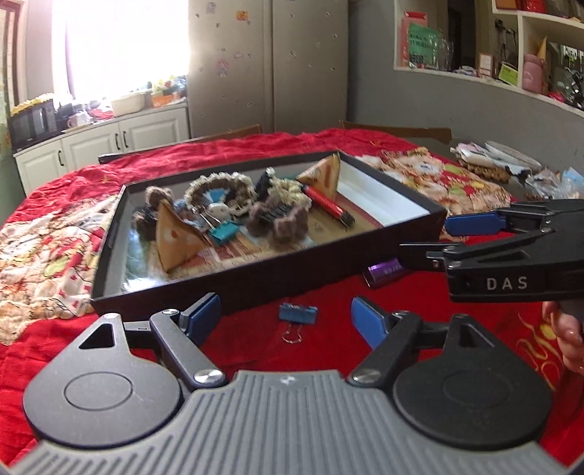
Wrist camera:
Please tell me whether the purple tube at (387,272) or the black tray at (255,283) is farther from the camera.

the purple tube

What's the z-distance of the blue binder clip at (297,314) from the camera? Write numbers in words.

nineteen centimetres

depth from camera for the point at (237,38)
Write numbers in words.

one hundred ten centimetres

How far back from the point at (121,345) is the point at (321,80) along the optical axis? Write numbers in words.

one hundred thirty-one centimetres

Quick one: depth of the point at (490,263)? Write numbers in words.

ten centimetres

